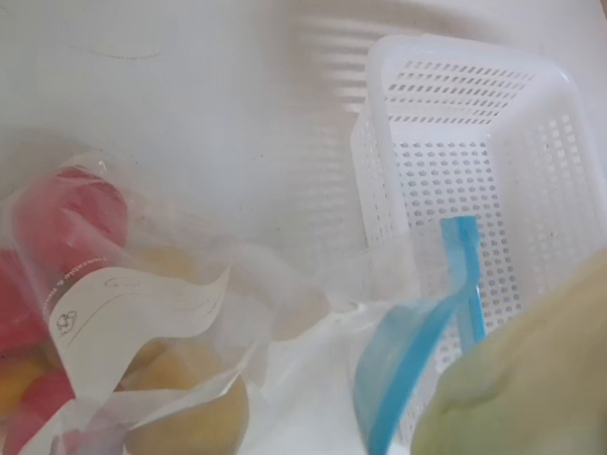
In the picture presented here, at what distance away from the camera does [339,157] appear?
1.510 feet

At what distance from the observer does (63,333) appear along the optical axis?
27.9 cm

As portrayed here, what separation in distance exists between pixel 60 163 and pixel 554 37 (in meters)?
0.62

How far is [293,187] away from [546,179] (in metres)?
0.27

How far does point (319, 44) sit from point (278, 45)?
43mm

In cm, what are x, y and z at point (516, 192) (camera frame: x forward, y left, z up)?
(52.4, -23.7, 3.6)

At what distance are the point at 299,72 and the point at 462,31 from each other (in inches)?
9.22

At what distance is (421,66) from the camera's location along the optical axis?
410mm

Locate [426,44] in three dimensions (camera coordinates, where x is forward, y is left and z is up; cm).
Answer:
(39.1, -10.2, 14.0)

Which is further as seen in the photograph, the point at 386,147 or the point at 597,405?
the point at 386,147

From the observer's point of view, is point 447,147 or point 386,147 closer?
point 386,147

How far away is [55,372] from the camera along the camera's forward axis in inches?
11.42

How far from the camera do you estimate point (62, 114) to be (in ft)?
1.24

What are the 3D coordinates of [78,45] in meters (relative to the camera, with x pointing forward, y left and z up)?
(0.392, 0.161, 0.126)

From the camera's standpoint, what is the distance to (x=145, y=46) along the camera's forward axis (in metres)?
0.41

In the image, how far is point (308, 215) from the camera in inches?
17.19

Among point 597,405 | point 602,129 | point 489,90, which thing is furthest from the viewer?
point 602,129

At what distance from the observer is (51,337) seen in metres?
0.28

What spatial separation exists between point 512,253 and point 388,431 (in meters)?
0.48

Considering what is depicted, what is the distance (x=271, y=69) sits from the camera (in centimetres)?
45.1

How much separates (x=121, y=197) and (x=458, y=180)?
0.32 metres

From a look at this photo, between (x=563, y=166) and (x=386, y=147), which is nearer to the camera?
(x=386, y=147)

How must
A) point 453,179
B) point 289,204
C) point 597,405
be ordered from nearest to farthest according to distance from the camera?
point 597,405, point 289,204, point 453,179
